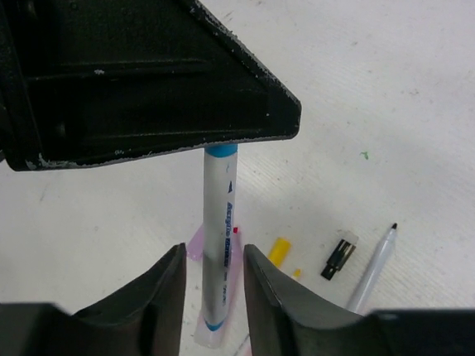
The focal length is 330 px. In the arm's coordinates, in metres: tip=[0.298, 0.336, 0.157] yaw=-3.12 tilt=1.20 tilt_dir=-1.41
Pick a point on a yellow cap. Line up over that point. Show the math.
Yellow cap: pixel (280, 248)
Going straight down, the gripper lands at: (273, 267)
Gap right in the image ≈ 0.008 m
Gap up in the image ≈ 0.015 m
Image right, in the arm's axes = (cos(yaw), sin(yaw)) = (cos(-3.12), sin(-3.12)) = (-1.000, -0.022)
Image up, in the arm's axes = (-sin(yaw), cos(yaw)) = (0.022, -1.000)
Move = gap right · image right + gap up · image up = 0.008 · (-1.000, -0.022) + 0.015 · (0.022, -1.000) = (-0.008, -0.015) m
New position = tip + move = (0.298, 0.336) + (-0.008, -0.015) = (0.290, 0.321) m
Length of the move = √((-0.008)² + (-0.015)²) = 0.017 m
Lined up to begin with (within 0.02 m)? 0.017 < 0.02, so yes
